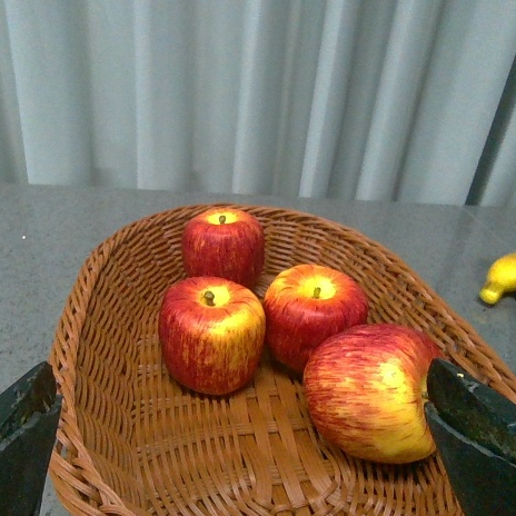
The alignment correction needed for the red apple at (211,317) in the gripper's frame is 0.003 m to the right and 0.085 m down.
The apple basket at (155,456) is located 0.169 m from the end effector's fingertips.
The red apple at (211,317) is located 0.162 m from the end effector's fingertips.
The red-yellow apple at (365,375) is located 0.140 m from the end effector's fingertips.
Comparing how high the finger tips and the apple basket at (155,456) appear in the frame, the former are higher.
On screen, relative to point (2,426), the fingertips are higher.
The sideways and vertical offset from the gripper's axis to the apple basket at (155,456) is 0.030 m to the left and 0.143 m down.
